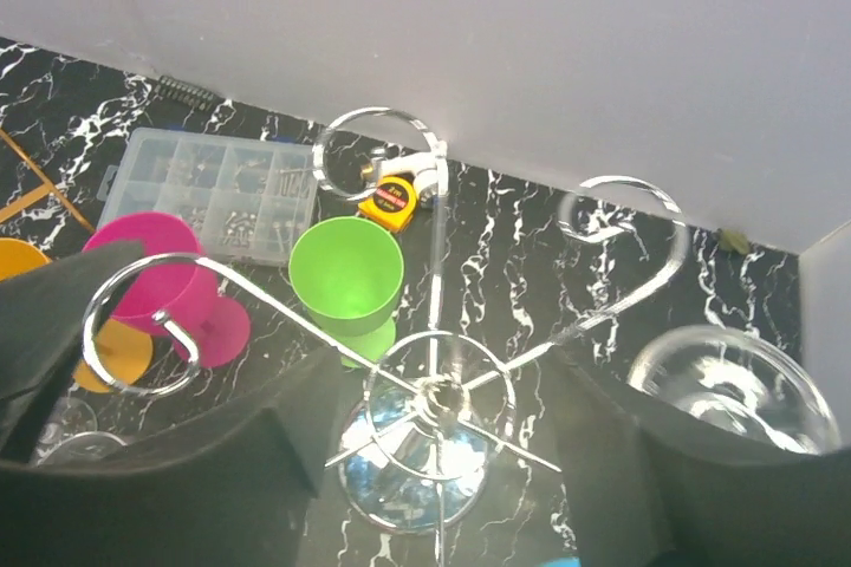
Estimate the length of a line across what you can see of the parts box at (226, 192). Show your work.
Physical span ~ 20.7 cm
Opposite edges: (116, 171), (313, 210)
Span in pixels = sqrt((313 - 116)**2 + (210 - 171)**2) = 201 px
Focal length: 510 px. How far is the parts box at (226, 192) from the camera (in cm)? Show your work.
Distance from the camera = focal length * physical span / span in pixels = 510 * 20.7 / 201 = 52.5 cm
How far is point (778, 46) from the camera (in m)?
0.41
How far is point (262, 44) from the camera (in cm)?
53.8
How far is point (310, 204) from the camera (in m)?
0.54
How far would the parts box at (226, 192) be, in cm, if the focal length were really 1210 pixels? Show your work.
Distance from the camera = focal length * physical span / span in pixels = 1210 * 20.7 / 201 = 124.6 cm
